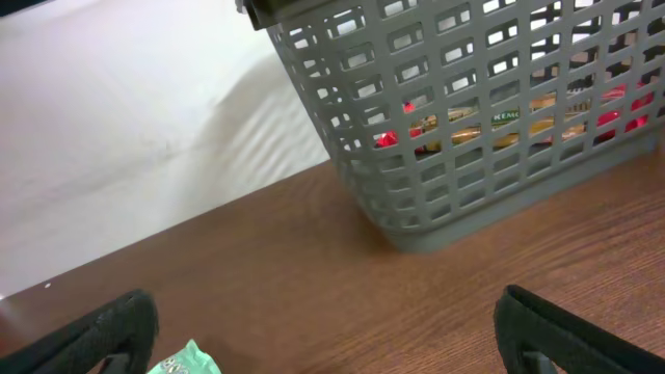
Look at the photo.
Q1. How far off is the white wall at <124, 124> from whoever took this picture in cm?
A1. 53.2 cm

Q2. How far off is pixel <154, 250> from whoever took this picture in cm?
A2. 56.4 cm

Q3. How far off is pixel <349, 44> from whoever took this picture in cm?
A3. 21.8 cm

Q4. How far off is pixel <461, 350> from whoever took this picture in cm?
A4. 25.1 cm

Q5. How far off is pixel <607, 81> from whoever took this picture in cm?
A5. 28.8 cm

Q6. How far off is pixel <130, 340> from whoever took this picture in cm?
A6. 8.3 cm

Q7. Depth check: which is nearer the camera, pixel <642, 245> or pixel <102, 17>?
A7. pixel <642, 245>

